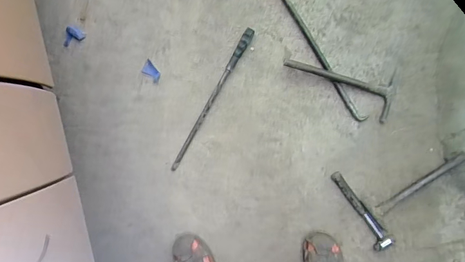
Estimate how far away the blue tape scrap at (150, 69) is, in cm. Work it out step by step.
Edge pixels: (144, 64), (159, 77)
True size ≈ 5.6 cm
Size in pixels = √((159 − 144)² + (77 − 64)²) = 20 px
Focal length ≈ 360 px
Depth = focal length × true size ÷ size in pixels = 360 × 5.6 ÷ 20 = 100.8 cm
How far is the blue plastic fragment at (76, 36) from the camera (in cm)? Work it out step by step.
Edge pixels: (66, 36), (86, 36)
True size ≈ 5.6 cm
Size in pixels = 86 − 66 = 20 px
Depth = focal length × true size ÷ size in pixels = 360 × 5.6 ÷ 20 = 100.8 cm
